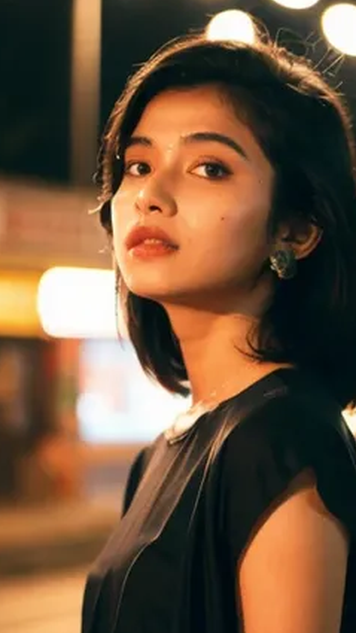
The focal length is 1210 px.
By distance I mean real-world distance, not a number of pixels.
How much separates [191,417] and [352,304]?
30 cm

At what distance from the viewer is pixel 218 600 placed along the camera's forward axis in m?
1.53

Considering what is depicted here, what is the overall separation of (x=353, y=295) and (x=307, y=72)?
0.37m

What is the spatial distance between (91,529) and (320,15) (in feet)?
34.7

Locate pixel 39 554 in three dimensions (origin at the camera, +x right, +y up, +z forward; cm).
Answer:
(-168, -290, 1474)

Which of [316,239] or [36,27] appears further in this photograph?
[36,27]

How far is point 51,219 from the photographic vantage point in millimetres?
18089

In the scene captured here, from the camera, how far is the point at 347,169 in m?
1.87

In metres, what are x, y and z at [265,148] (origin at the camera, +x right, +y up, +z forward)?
(0.13, 0.25, 1.81)

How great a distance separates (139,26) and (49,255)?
6.76m

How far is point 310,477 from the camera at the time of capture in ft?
4.91

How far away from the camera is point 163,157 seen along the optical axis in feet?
6.06

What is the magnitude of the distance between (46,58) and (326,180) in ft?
74.0

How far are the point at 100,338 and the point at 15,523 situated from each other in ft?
12.3

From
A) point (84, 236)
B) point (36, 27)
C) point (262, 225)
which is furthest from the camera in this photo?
point (36, 27)

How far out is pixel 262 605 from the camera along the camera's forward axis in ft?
4.82

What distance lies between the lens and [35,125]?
77.0 ft

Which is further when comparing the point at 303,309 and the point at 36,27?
the point at 36,27

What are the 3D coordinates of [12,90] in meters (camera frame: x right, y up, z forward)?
(-3.11, 4.26, 23.27)

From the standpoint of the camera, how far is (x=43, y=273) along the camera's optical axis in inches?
701

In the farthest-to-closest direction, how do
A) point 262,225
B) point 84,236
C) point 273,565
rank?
point 84,236 > point 262,225 > point 273,565

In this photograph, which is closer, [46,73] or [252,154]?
[252,154]

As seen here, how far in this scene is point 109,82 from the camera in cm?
2383
